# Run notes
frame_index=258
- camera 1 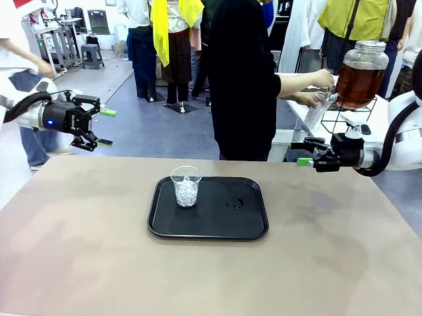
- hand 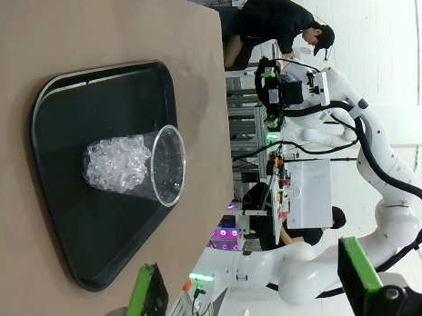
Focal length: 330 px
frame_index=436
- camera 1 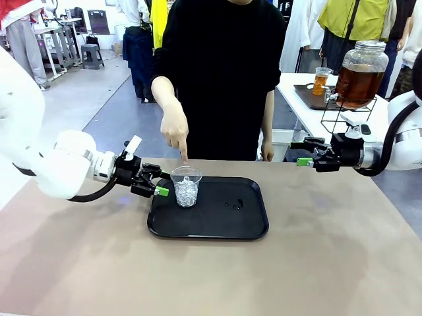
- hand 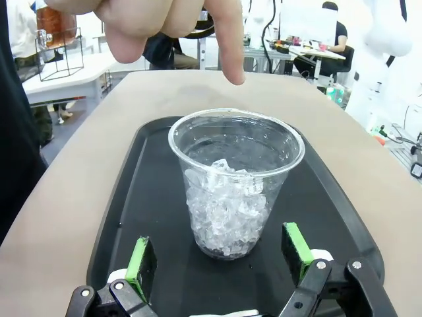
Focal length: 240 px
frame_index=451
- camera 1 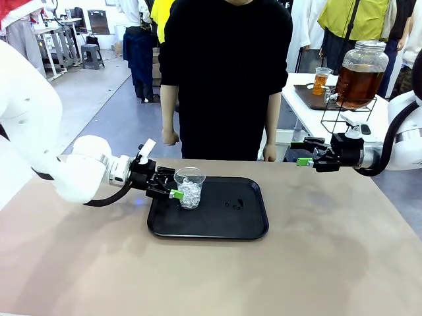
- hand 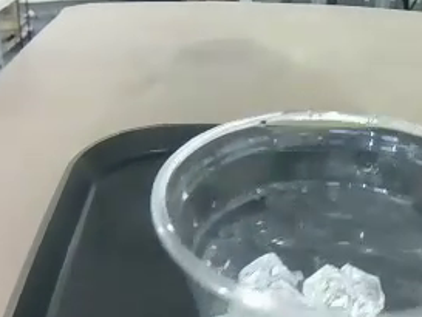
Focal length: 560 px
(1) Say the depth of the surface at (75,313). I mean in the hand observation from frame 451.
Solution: 24.3 cm
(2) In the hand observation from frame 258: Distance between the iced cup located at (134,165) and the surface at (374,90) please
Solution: 384.7 cm
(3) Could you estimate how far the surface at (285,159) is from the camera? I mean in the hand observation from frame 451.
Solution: 15.9 cm
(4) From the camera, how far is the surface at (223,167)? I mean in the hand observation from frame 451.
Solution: 15.1 cm
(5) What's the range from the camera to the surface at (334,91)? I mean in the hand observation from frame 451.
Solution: 45.6 cm
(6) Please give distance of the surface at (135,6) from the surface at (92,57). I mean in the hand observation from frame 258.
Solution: 13.9 cm
